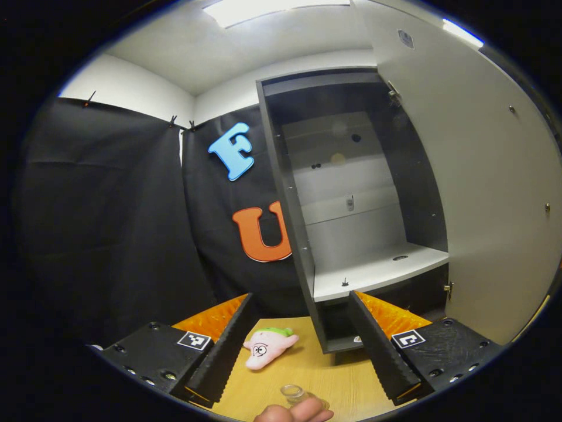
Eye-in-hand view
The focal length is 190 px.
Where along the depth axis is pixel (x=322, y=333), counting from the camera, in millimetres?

approx. 338 millimetres

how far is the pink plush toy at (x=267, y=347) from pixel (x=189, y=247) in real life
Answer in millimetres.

approx. 661 millimetres

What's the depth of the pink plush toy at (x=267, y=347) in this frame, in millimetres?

approx. 474 millimetres

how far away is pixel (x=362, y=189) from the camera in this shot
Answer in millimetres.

approx. 602 millimetres

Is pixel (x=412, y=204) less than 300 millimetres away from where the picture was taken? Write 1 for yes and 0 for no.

0

